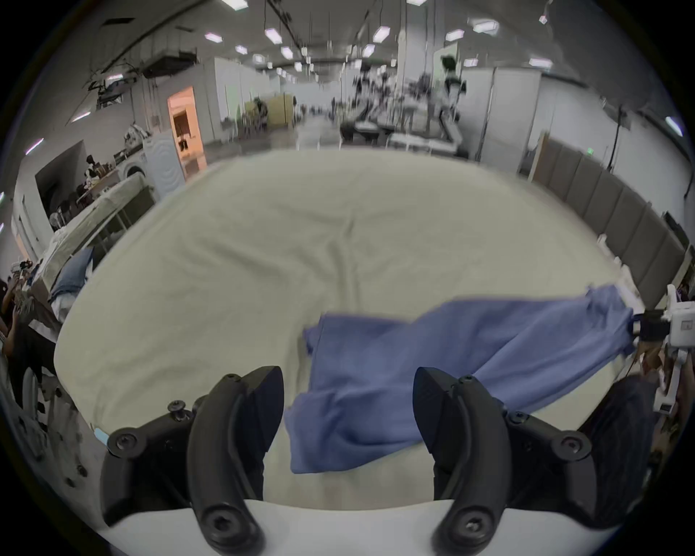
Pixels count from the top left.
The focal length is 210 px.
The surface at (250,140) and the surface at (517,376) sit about 6.812 metres from each other.
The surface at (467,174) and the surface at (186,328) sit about 1.002 metres from each other.
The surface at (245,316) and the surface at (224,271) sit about 0.100 metres from each other.
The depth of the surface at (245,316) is 0.227 metres.
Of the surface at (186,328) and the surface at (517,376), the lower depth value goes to the surface at (517,376).
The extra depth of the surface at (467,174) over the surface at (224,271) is 0.423 metres.
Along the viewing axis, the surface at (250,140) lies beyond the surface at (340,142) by 1.142 metres.
